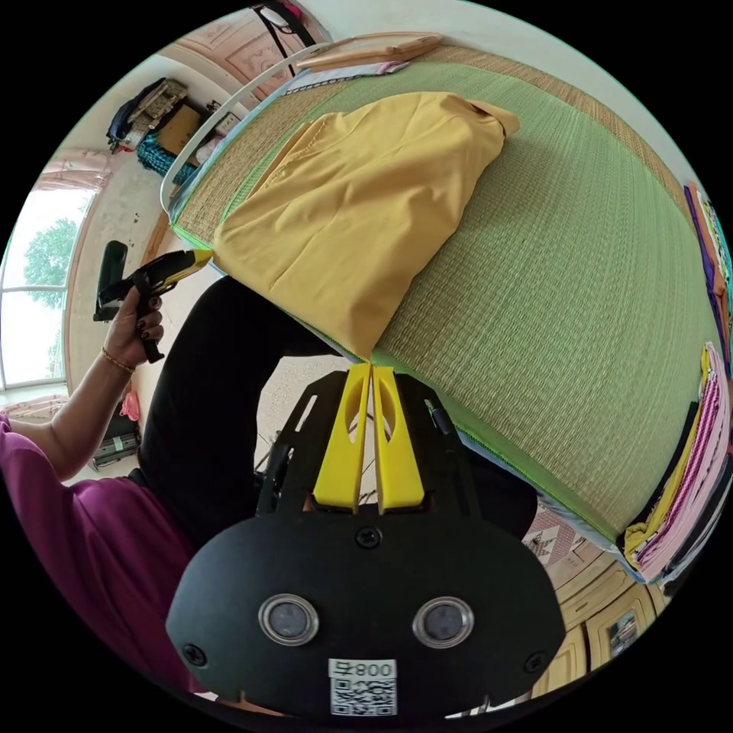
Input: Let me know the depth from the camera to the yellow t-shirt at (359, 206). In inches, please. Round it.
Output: 9 inches.
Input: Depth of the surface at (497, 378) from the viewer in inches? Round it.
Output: 8 inches.
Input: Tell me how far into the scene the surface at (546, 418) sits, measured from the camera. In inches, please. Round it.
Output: 7 inches.
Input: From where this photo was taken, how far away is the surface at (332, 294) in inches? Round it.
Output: 9 inches.
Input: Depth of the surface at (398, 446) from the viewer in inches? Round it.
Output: 3 inches.
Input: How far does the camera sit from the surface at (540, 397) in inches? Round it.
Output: 8 inches.
